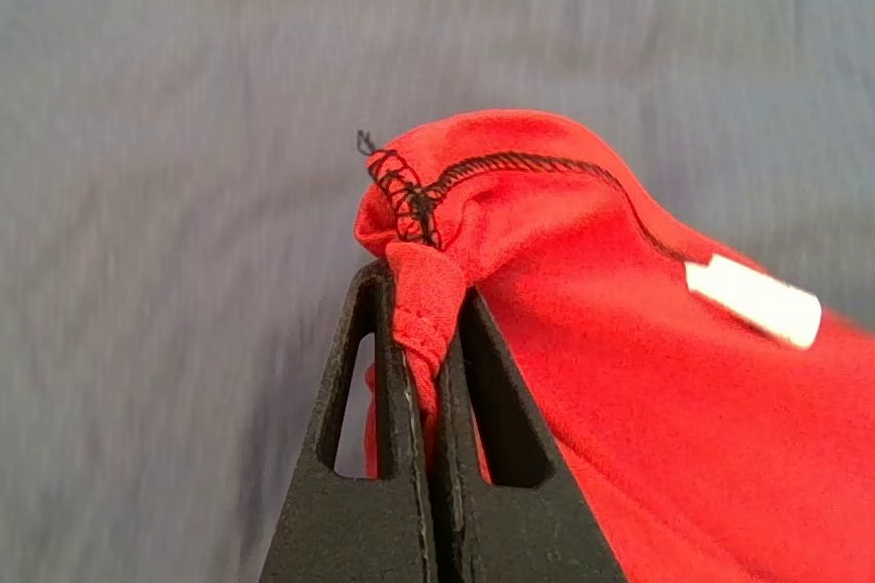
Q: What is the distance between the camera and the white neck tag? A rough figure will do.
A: around 15 cm
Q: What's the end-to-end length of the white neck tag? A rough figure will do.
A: around 3 cm
